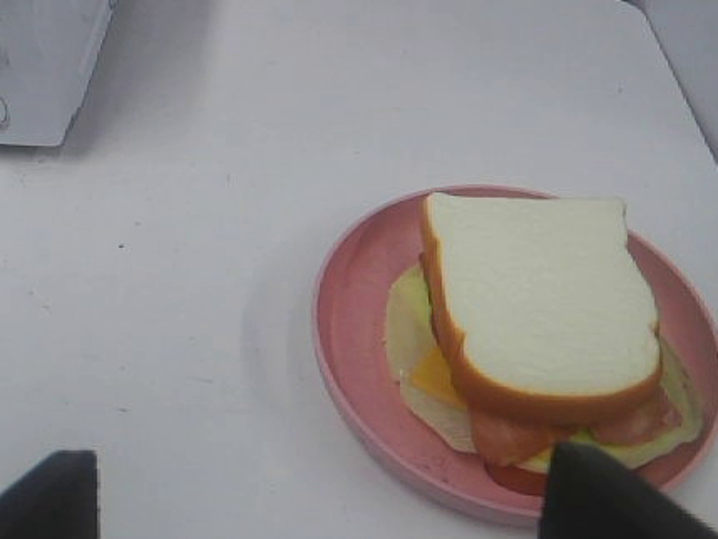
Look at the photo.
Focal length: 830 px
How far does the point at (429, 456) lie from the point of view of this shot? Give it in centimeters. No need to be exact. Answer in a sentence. Looking through the camera, the point at (429, 456) is about 40cm away.
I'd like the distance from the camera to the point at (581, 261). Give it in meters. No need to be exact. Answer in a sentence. Relative to the camera, the point at (581, 261) sits at a depth of 0.43m.
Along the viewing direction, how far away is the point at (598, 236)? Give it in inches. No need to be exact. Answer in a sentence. In this image, the depth of the point at (598, 236) is roughly 17in.
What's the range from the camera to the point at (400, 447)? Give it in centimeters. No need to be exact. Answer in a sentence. The point at (400, 447) sits 40cm from the camera.
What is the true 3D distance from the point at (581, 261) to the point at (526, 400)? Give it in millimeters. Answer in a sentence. Going straight from the point at (581, 261) to the point at (526, 400) covers 89mm.
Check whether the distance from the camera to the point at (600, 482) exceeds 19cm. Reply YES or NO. NO
